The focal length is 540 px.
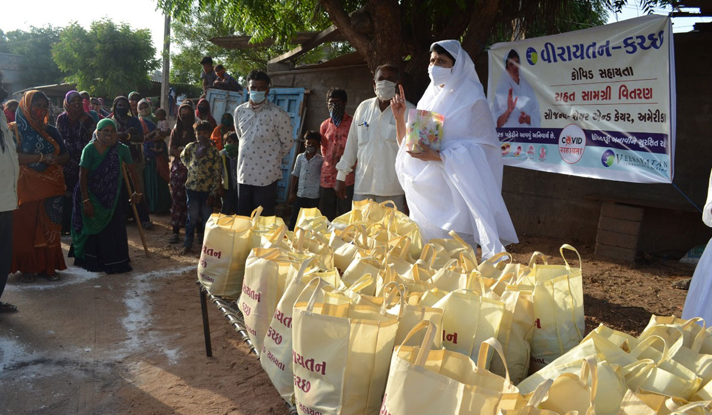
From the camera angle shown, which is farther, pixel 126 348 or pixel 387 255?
pixel 126 348

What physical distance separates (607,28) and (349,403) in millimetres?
4939

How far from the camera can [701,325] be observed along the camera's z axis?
232 cm

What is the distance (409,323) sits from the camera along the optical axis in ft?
5.65

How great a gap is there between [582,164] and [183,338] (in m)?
4.24

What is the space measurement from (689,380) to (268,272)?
5.00ft

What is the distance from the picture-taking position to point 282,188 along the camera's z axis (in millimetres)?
9703

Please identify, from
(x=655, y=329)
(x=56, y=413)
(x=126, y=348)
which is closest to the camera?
(x=655, y=329)

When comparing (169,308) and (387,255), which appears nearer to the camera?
(387,255)

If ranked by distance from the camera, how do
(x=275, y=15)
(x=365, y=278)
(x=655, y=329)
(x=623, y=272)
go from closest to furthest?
(x=655, y=329) → (x=365, y=278) → (x=623, y=272) → (x=275, y=15)

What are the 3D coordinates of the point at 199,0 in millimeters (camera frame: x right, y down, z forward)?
(-2020, -2669, 7004)

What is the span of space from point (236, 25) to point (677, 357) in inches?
295

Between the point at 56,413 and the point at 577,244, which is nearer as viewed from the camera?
the point at 56,413

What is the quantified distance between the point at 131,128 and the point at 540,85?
18.7ft

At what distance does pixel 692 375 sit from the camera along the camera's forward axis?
56.1 inches

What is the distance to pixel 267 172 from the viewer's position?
19.4 feet

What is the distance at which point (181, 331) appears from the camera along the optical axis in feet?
14.1

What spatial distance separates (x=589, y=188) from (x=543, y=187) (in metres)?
0.60

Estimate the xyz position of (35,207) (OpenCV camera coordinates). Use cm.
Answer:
(-311, 0, 529)

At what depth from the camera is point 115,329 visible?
4.32m

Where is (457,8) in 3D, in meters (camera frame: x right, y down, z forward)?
(1.25, -2.46, 6.70)

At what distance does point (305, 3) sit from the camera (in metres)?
8.02

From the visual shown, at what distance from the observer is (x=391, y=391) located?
1.38 m
